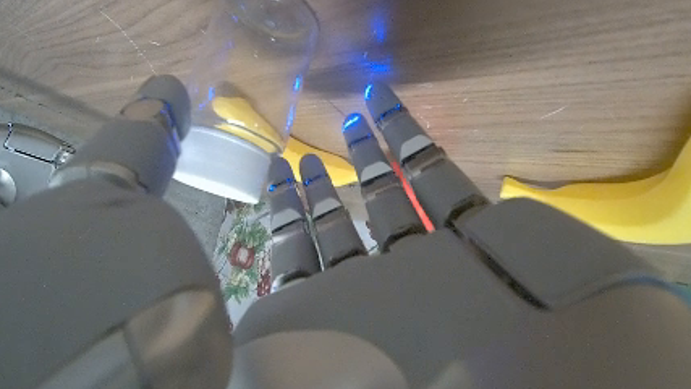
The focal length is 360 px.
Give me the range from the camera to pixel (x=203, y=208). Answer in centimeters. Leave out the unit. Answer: 101
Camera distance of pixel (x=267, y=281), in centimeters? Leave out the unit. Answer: 86
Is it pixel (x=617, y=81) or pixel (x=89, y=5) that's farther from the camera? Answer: pixel (x=89, y=5)
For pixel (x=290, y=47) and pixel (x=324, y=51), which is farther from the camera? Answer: pixel (x=324, y=51)
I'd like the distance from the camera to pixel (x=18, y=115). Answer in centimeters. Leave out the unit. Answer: 67
